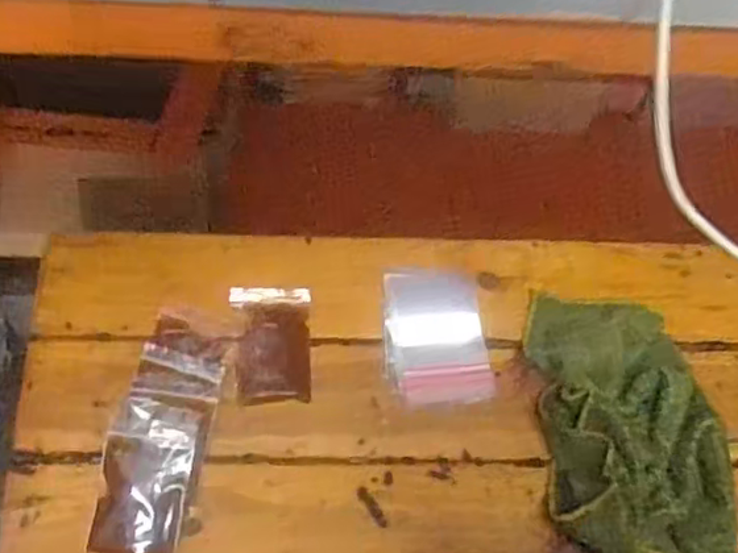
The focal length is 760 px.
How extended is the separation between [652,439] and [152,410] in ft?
1.24

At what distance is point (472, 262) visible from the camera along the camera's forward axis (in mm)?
662

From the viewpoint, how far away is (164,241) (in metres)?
0.66

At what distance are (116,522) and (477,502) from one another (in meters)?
0.27

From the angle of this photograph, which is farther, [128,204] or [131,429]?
[128,204]

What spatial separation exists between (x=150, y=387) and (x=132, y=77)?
27.4cm

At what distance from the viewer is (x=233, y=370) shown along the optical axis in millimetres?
600

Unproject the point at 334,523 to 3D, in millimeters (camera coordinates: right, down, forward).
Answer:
(-26, 184, 568)

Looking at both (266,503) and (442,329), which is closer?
(266,503)

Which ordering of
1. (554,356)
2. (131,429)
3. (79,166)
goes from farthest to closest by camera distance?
(79,166) > (554,356) > (131,429)

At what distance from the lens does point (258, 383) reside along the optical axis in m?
0.60

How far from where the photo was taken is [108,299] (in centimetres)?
63.3

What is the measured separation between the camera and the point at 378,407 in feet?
2.00

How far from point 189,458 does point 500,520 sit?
0.24 meters

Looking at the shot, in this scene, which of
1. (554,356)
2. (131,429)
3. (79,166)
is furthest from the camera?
(79,166)

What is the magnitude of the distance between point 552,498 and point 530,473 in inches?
0.94

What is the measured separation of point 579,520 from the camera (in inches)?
22.01

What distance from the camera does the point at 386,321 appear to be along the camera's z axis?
63.4 centimetres

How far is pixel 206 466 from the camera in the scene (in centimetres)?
56.9

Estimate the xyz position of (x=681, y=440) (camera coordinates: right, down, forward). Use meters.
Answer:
(0.231, 0.121, 0.575)

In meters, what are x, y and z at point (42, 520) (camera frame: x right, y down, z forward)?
(-0.241, 0.180, 0.551)

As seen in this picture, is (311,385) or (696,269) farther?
(696,269)

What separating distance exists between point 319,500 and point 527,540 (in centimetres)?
15.8
